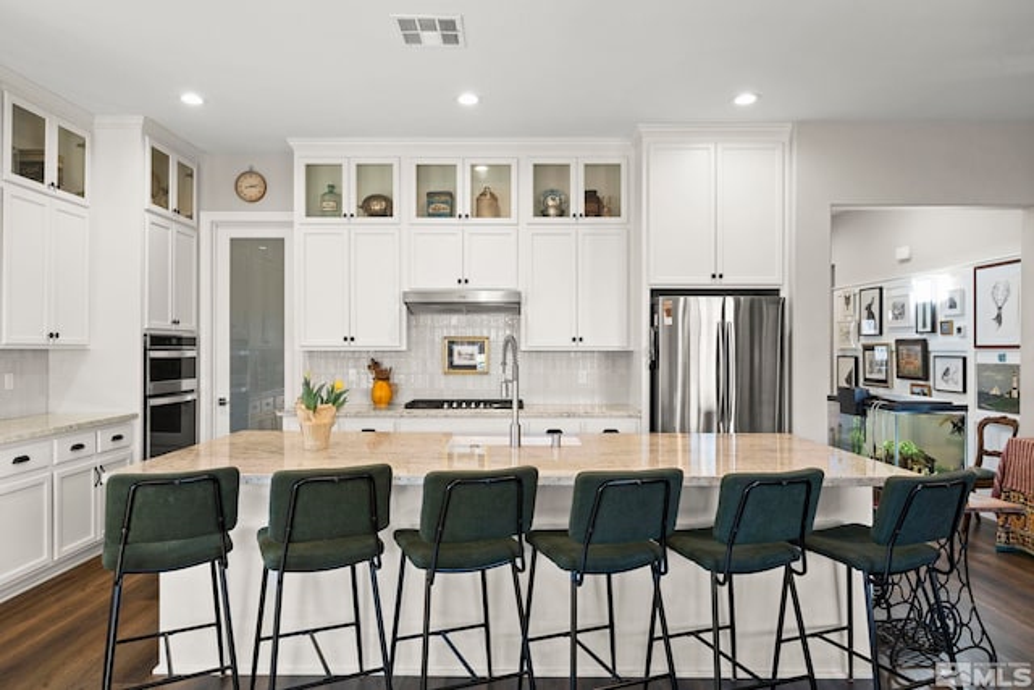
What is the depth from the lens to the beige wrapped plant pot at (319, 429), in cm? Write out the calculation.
Edges: (321, 404), (320, 450)
Actual span across the line of sight ≈ 19.6 cm
Span in pixels = √((321 - 320)² + (450 - 404)²) = 46 px
Focal length ≈ 700 px
Depth = focal length · actual span / span in pixels = 700 · 19.6 / 46 = 298.3 cm
